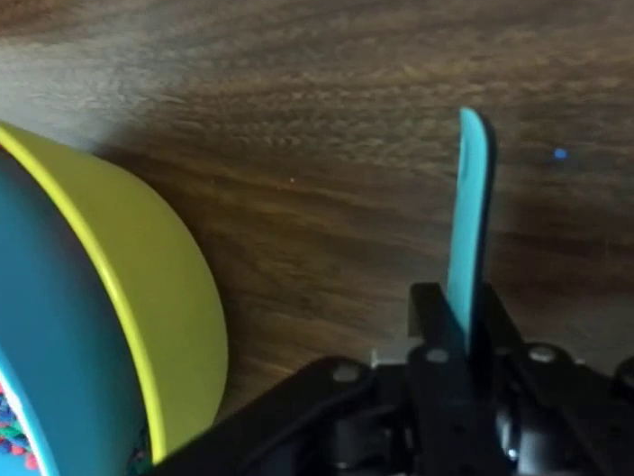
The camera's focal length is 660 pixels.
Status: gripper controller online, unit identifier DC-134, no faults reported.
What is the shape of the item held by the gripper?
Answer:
It is long and narrow with a rounded tip.
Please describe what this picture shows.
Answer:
A black gripper holds a teal implement above a brown wood-grain surface, beside a blue bowl nested inside a yellow one that contains small multicoloured pieces.
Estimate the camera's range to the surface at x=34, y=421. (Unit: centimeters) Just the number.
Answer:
15.0
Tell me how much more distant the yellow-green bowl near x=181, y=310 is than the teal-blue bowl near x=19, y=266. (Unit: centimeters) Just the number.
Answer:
3.5
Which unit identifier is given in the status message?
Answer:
DC-134
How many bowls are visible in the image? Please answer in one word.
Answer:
Two
